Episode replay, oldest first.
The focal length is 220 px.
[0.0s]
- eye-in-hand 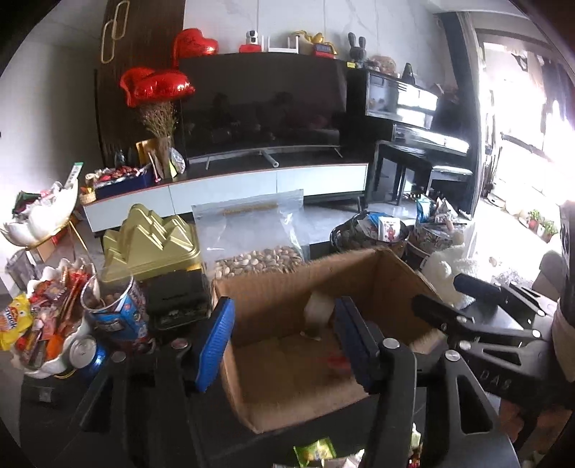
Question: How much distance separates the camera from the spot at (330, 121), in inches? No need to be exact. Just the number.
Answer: 57

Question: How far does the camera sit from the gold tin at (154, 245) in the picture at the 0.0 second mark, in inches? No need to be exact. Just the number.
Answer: 13

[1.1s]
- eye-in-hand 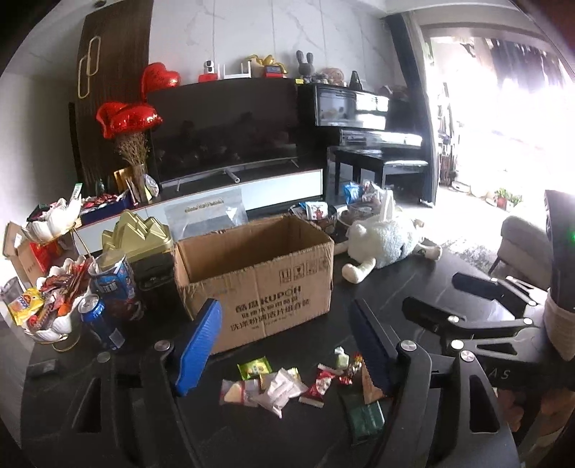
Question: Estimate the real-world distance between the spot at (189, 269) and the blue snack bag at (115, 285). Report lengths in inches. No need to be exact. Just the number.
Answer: 6

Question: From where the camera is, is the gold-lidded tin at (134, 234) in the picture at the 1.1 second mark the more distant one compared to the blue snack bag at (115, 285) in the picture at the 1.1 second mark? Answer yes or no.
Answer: Yes

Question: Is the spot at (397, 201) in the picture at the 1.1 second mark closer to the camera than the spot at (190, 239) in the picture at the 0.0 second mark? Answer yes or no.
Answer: No

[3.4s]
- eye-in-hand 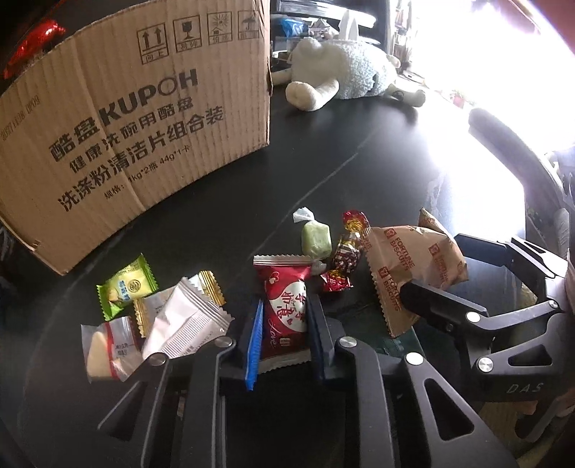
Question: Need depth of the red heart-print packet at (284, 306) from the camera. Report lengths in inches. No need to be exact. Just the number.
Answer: 4

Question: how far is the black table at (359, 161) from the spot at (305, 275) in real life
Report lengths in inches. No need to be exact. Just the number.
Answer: 6

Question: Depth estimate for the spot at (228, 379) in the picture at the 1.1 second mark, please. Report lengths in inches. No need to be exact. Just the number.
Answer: 11

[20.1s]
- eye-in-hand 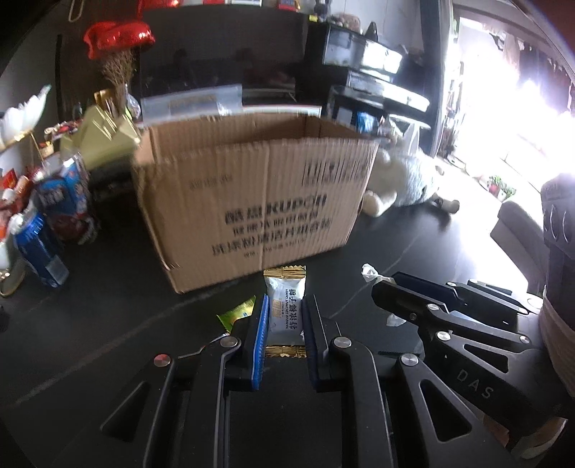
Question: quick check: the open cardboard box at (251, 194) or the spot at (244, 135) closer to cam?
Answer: open cardboard box at (251, 194)

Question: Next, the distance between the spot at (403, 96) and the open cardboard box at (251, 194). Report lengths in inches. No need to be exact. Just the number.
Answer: 78

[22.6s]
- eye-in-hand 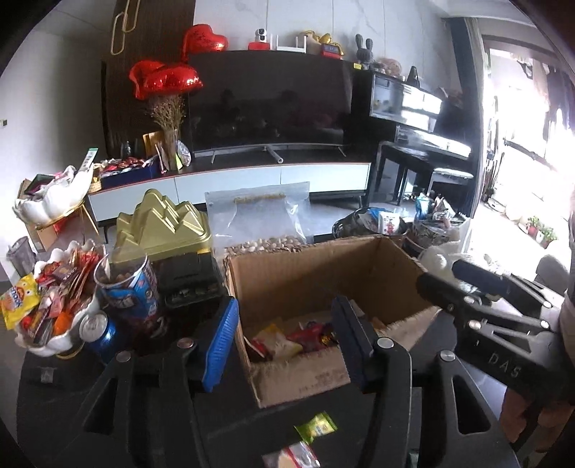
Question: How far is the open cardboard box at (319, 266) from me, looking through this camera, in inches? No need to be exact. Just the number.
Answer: 12

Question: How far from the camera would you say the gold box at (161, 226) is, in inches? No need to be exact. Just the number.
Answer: 14

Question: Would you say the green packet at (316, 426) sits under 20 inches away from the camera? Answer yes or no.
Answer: Yes

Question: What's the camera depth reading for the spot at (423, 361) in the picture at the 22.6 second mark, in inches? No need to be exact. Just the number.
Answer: 3

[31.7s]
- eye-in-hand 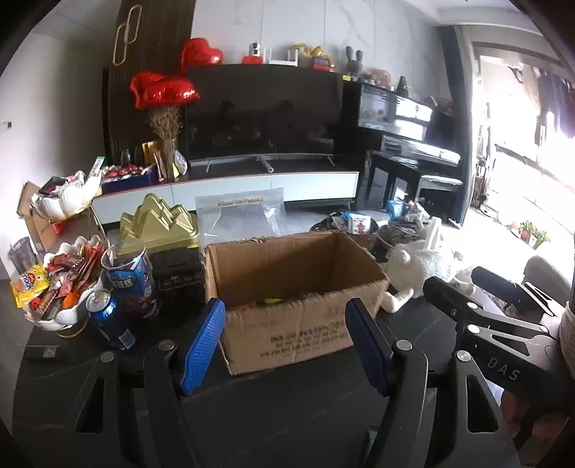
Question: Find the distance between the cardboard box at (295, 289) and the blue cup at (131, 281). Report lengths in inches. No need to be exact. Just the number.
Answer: 12

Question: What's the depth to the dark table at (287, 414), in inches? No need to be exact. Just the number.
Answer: 10

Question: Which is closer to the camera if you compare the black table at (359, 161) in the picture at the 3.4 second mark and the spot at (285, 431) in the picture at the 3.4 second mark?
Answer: spot at (285, 431) in the picture at the 3.4 second mark

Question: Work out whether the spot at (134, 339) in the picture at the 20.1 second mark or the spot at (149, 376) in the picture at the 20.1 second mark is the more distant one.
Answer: spot at (134, 339) in the picture at the 20.1 second mark

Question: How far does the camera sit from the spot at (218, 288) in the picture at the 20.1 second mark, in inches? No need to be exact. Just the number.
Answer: 9

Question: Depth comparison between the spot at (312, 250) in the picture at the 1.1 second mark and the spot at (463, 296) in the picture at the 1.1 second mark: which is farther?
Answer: spot at (463, 296) in the picture at the 1.1 second mark

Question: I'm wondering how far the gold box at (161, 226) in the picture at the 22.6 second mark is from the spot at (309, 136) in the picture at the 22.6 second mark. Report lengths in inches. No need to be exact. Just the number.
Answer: 56

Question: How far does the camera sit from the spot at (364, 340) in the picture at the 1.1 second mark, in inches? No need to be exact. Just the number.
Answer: 4

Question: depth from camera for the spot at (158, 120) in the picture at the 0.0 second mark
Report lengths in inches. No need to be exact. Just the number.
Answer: 41

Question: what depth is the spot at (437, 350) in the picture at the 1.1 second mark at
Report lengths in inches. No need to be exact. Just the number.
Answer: 11

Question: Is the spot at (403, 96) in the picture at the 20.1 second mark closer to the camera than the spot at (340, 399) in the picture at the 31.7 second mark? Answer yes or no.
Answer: No

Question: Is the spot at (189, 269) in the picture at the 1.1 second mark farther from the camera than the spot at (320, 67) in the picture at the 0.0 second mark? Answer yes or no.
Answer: No

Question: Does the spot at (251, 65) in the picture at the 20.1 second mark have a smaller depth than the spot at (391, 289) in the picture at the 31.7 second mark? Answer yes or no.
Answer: No

